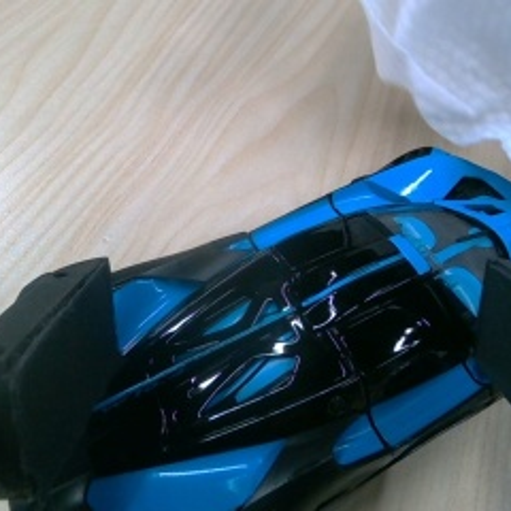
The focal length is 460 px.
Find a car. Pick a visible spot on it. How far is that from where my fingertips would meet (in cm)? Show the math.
Where the fingertips would meet: pixel (291, 286), depth ≈ 11.4 cm
Car: pixel (297, 371), depth ≈ 9.1 cm
Forward = object depth - fingertip depth = 9.1 - 11.4 = -2.3 cm
Right of the fingertips ≈ -0.1 cm
Down from the fingertips ≈ 1.5 cm
Straight-line distance = sqrt(forward^2 + right^2 + down^2) = sqrt((-2.3)^2 + (-0.1)^2 + 1.5^2) = 2.7 cm
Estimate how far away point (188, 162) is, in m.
0.169
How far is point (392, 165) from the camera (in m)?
0.136
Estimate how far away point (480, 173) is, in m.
0.134
